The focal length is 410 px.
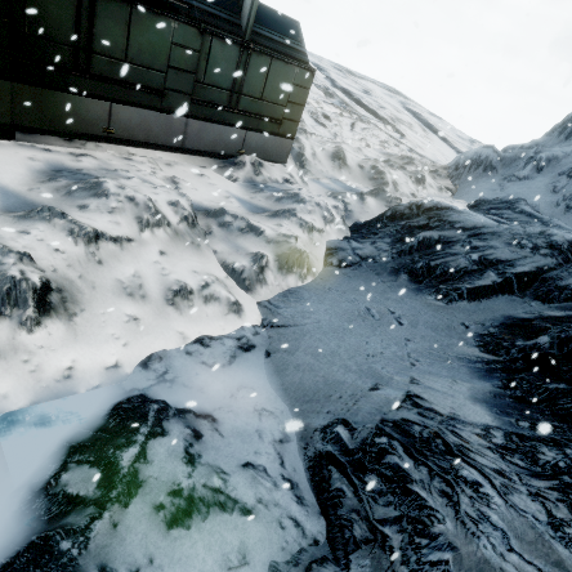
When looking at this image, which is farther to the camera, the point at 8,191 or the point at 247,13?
the point at 247,13

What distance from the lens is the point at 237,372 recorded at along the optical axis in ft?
18.6

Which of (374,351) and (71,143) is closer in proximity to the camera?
(374,351)

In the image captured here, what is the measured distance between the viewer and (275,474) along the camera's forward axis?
424cm

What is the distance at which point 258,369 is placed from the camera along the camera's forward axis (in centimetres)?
591

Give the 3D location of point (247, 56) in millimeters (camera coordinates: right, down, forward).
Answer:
(-915, -5369, 10116)

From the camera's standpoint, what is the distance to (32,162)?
7.40 metres

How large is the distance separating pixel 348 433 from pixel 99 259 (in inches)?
159

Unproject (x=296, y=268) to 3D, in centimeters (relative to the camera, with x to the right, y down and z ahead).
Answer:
(20, -31, 802)

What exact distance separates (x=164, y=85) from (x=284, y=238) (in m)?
4.40

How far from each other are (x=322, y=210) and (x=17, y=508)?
8400mm

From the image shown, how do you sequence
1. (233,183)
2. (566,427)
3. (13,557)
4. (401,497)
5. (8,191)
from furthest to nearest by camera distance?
(233,183) → (8,191) → (566,427) → (401,497) → (13,557)

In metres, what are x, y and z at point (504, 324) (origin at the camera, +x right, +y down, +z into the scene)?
(3.87, 0.70, 7.45)

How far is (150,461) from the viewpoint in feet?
12.1

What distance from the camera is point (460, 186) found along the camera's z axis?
22558mm

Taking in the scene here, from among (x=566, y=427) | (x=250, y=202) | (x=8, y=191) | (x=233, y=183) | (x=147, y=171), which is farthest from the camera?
(x=233, y=183)

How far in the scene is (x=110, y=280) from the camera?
18.5 feet

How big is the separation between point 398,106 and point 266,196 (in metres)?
38.8

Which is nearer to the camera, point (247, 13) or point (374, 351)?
point (374, 351)

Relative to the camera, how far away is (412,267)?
8.93 meters

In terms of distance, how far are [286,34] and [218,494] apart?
11.5 meters

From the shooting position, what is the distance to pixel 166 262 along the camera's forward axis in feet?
21.2

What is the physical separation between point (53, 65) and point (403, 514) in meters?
9.03
